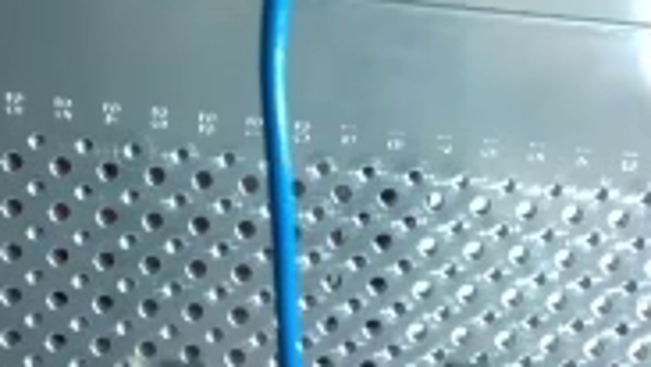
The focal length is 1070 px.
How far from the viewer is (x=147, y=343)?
0.47 metres

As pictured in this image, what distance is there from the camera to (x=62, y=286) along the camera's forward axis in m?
0.47

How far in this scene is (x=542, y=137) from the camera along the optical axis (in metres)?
0.45

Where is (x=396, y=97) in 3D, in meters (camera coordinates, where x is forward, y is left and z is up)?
(0.449, -0.030, 0.035)

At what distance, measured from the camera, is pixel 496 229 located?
0.47 meters

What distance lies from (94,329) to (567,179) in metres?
0.22

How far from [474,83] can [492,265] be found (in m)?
0.08

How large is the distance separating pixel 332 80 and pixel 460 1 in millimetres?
60

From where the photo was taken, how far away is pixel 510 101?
450 mm

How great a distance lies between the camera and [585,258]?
0.47 m

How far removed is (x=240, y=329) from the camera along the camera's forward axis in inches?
18.56

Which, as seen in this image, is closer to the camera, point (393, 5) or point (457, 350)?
point (393, 5)

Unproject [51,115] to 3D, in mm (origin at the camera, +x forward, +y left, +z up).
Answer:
(448, 114, 28)

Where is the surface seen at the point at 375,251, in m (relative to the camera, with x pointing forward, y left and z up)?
(0.464, -0.022, -0.029)

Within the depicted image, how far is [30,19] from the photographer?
43.9 centimetres

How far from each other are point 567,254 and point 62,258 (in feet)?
0.73

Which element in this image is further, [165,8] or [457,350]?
[457,350]

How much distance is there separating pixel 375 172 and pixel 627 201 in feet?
0.36

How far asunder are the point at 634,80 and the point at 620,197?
0.163 feet

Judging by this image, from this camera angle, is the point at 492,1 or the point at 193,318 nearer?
the point at 492,1

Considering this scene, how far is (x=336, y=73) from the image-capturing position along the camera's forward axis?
447 millimetres
